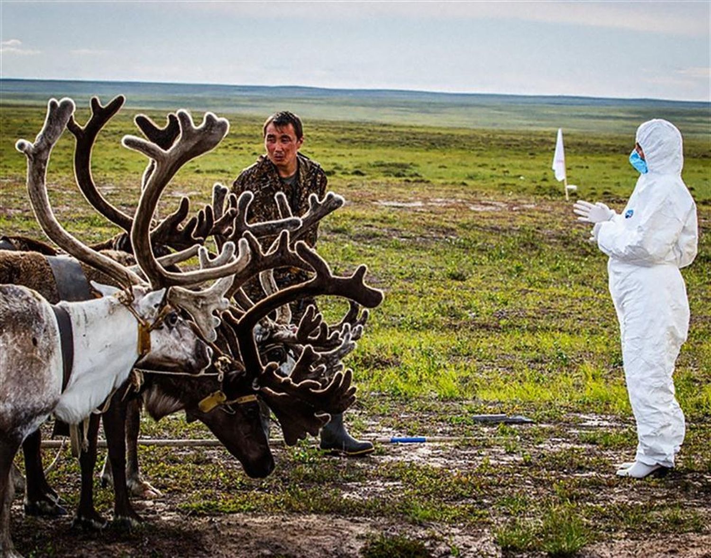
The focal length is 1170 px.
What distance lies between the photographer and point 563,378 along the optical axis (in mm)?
12250

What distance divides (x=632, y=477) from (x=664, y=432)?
0.41 m

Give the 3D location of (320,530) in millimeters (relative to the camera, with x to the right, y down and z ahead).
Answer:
(-208, 1501, 7012)

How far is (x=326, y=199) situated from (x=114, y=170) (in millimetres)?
35184

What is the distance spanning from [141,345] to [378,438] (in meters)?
3.58

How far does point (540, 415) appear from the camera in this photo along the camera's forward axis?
10484 millimetres

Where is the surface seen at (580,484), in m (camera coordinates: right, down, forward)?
(1.59, 1.45, 8.30)

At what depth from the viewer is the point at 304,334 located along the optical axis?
792 centimetres

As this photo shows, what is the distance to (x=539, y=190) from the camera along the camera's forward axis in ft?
137

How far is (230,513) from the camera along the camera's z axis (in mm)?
7289

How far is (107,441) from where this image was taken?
690 cm

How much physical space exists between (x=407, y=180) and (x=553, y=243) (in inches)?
791

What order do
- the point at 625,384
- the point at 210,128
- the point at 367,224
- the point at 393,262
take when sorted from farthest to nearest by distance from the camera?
the point at 367,224 → the point at 393,262 → the point at 625,384 → the point at 210,128

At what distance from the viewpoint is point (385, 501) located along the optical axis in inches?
303

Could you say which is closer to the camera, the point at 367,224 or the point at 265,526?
the point at 265,526

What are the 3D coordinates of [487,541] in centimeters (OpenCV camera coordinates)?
(78, 156, 697)

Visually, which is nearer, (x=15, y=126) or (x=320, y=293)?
(x=320, y=293)

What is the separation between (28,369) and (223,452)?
319 centimetres

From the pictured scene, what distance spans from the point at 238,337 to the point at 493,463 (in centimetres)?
255

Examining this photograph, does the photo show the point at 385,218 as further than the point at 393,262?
Yes

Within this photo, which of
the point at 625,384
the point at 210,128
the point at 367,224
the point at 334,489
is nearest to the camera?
the point at 210,128

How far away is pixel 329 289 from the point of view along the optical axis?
7.18 meters

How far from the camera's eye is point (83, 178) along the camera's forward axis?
7.53 metres
